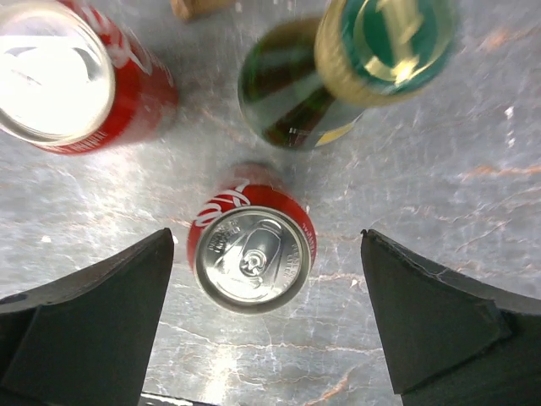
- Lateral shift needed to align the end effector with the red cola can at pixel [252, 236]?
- Left: 6 millimetres.
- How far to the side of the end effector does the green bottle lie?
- Right: 14 millimetres.
